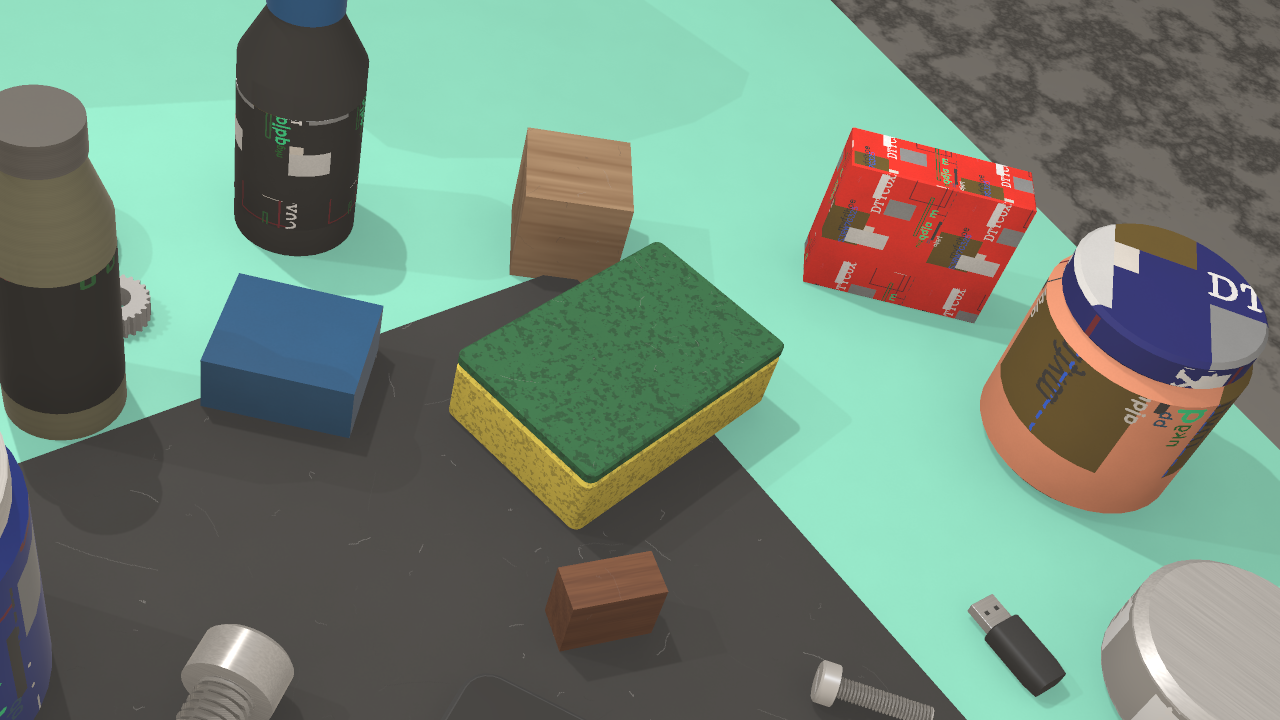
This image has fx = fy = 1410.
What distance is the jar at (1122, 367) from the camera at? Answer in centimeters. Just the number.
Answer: 54.4
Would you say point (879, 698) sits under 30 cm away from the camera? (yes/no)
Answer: no
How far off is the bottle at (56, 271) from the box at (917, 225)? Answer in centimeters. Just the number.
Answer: 35.8
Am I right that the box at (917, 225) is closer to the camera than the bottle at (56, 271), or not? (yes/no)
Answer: no
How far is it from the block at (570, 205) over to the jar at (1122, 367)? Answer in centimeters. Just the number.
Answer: 23.0
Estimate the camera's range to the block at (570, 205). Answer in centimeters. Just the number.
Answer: 59.2
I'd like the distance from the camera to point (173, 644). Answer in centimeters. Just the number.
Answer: 46.5
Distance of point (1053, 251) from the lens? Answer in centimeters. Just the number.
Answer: 71.8
